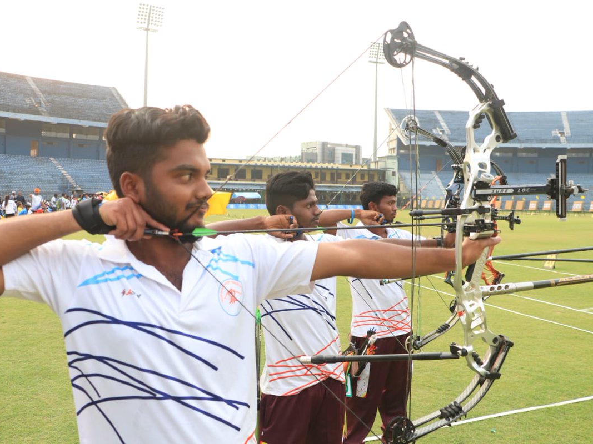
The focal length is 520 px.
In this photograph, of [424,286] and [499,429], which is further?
[424,286]

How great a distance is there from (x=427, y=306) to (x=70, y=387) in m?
5.91

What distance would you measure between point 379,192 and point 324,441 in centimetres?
237

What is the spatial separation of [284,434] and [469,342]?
1141 millimetres

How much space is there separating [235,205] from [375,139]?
14.8 metres

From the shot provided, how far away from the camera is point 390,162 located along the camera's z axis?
53183 mm

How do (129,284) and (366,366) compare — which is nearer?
(129,284)

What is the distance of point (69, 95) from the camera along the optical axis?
147 feet

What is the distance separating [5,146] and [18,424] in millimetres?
43679

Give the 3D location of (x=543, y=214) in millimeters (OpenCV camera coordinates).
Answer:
(19512, -592, 42014)

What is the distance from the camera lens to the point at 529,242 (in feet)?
61.3

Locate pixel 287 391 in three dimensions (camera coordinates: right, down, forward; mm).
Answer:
(-50, 938, 2896)

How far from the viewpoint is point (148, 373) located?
136 cm

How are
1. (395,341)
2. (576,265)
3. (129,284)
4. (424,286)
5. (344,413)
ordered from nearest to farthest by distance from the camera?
1. (129,284)
2. (344,413)
3. (395,341)
4. (424,286)
5. (576,265)

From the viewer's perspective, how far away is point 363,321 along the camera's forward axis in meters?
4.10

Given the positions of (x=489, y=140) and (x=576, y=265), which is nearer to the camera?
(x=489, y=140)

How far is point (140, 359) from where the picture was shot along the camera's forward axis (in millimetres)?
1361

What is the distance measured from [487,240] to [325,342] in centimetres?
139

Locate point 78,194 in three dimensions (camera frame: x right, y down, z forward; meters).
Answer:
(-15.12, -1.91, 35.98)

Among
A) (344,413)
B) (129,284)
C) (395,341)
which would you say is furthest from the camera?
(395,341)

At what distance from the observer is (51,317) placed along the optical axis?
748cm

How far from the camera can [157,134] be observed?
4.85 ft

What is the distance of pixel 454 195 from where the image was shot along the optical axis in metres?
3.38
